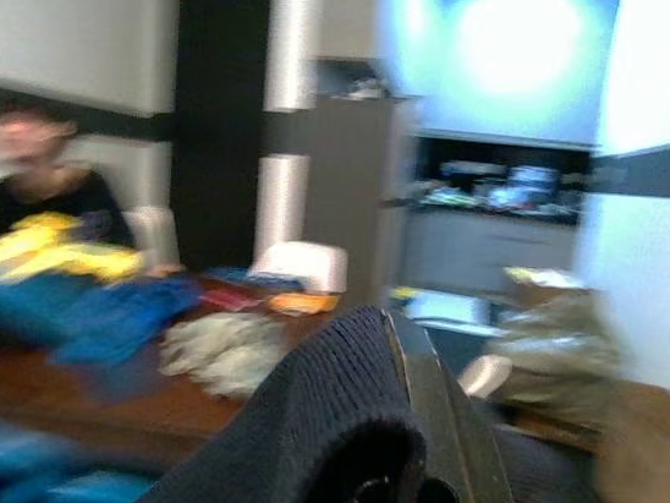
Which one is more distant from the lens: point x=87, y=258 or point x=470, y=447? point x=87, y=258
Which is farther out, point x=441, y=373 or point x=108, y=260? point x=108, y=260
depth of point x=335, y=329 8.5 centimetres
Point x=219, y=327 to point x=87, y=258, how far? 29.2 centimetres
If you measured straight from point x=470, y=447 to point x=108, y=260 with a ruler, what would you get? 95.1 centimetres
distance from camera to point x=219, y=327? 80.0 centimetres
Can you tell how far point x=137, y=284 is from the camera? 93.6 centimetres
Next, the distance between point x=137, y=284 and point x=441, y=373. 94.2 centimetres
